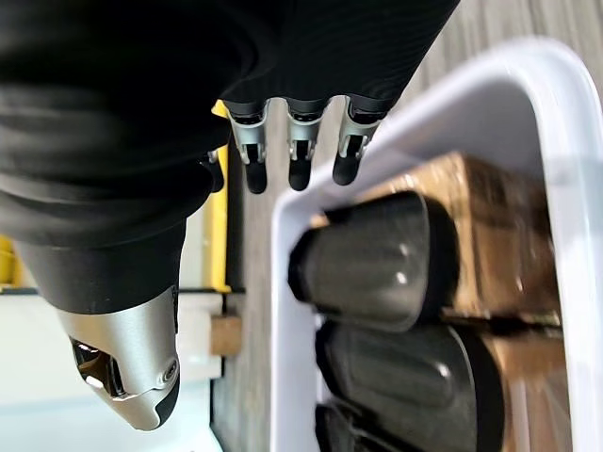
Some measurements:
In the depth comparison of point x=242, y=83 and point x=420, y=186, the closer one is point x=242, y=83.
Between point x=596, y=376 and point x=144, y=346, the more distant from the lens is point x=596, y=376.
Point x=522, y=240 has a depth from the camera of 0.25 metres.
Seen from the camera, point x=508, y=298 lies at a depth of 0.24 metres.
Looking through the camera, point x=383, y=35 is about 0.07 metres away.
